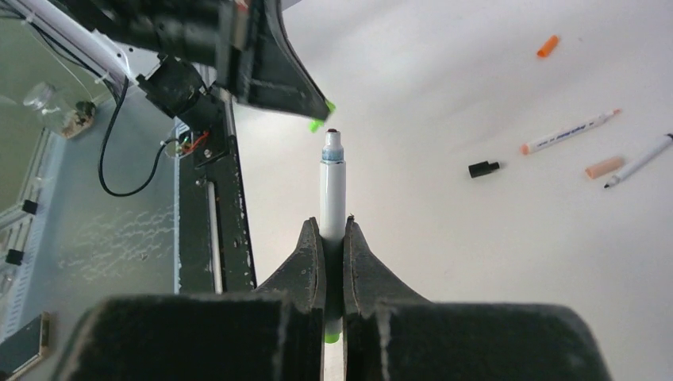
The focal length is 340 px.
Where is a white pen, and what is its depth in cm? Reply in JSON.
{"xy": [540, 143], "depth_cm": 39.7}
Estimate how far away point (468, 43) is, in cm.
51.8
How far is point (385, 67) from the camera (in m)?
0.56
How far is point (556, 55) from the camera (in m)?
0.45
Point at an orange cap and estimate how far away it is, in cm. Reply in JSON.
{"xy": [545, 51], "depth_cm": 45.8}
